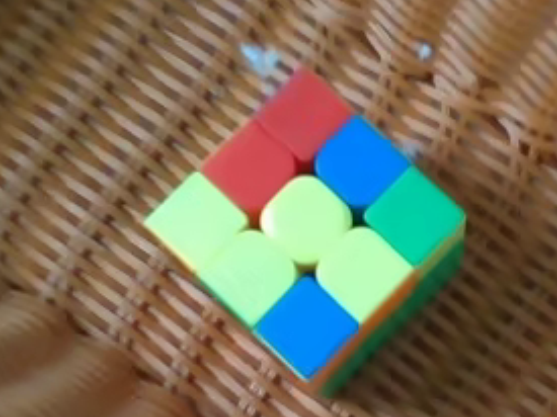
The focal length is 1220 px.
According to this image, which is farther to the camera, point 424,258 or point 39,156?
point 39,156

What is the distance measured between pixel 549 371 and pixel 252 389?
0.087 metres

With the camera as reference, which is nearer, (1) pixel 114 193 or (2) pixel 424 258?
(2) pixel 424 258

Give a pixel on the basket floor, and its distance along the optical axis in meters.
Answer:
(47, 75), 0.378 meters

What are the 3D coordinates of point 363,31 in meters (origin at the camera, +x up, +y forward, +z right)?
(0.053, 0.368, 0.026)

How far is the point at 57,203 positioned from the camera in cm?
37.0

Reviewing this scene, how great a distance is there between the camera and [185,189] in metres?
0.307

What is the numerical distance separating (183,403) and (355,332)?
3.13 inches

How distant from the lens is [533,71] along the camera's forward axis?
0.339 m

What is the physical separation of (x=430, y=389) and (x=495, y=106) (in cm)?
8.5

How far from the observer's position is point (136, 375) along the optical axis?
1.172 feet

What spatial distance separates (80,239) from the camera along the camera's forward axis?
36.8 centimetres

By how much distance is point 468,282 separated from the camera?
0.358 m

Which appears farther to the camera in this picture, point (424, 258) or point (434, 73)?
point (434, 73)

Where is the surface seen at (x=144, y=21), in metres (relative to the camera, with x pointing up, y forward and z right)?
(0.056, 0.377, -0.040)

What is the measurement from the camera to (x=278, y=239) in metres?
0.300

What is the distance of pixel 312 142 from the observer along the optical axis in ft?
1.006

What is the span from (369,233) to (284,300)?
0.087ft

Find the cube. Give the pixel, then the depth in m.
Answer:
[306, 219], 0.301 m
